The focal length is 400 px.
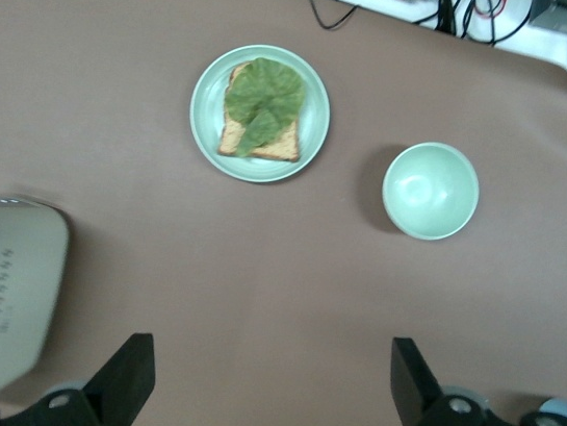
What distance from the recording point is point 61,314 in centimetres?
59.9

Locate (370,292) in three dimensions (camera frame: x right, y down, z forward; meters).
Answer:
(0.132, 0.119, 0.605)

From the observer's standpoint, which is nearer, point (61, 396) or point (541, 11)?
point (61, 396)

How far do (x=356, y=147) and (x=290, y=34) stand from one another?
197mm

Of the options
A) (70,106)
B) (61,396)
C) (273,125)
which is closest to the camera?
(61,396)

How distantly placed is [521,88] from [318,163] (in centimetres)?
34.1

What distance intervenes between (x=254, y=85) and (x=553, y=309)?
0.570 metres

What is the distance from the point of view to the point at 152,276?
0.601 m

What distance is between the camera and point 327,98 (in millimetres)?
582

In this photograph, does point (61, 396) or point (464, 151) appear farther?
point (464, 151)

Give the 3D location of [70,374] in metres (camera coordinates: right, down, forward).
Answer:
(-0.310, 0.235, 0.599)

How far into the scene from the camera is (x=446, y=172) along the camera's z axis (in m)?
0.584

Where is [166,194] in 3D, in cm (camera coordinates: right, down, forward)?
(-17.1, -2.8, 60.2)

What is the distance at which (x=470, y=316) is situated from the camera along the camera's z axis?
60.7cm

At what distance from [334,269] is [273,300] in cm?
10.3

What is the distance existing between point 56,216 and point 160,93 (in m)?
0.228

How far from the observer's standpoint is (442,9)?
606mm

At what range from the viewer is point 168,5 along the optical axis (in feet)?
1.972

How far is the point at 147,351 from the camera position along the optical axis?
0.147 m

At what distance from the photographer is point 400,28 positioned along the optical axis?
60.6cm

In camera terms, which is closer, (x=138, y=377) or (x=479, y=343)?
(x=138, y=377)

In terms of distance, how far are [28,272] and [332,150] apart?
432 mm

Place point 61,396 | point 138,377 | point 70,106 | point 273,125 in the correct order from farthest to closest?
point 70,106 → point 273,125 → point 138,377 → point 61,396
